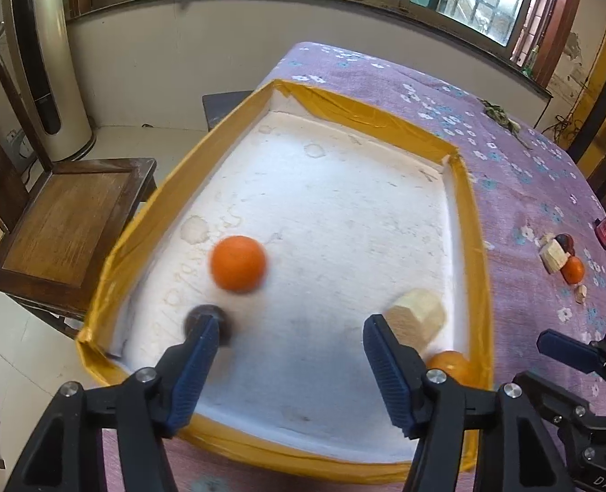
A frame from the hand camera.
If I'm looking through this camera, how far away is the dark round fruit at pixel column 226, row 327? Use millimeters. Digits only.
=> 158
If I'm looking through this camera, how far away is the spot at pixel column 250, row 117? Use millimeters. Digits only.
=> 255
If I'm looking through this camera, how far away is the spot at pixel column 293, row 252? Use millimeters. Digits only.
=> 199
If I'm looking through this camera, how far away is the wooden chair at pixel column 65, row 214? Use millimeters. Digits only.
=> 497
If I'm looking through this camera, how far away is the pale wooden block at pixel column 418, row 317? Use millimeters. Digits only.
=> 153
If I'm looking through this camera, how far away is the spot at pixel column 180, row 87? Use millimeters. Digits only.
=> 1243
